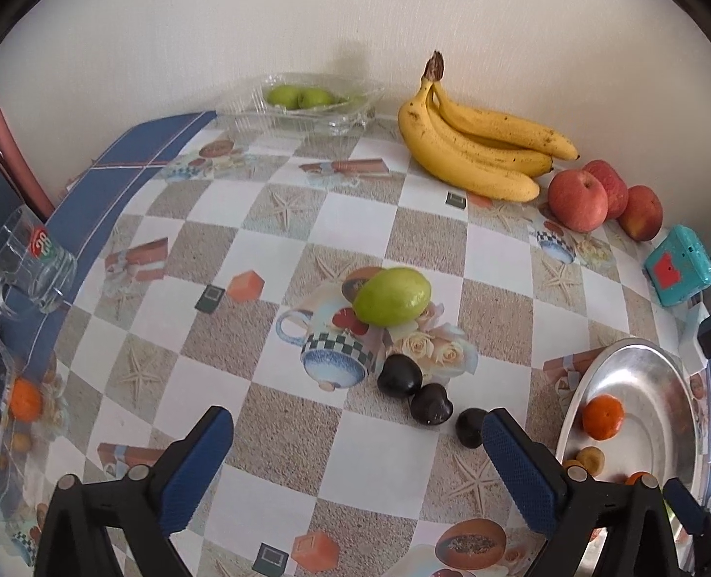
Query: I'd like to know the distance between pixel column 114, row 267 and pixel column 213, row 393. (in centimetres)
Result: About 20 cm.
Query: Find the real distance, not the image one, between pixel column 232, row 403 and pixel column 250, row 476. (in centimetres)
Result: About 5 cm.
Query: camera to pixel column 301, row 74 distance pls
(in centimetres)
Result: About 35 cm.
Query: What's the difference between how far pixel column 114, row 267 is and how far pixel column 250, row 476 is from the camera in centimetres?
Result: About 9 cm.
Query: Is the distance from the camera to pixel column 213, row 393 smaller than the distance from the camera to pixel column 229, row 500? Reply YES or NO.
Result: NO.
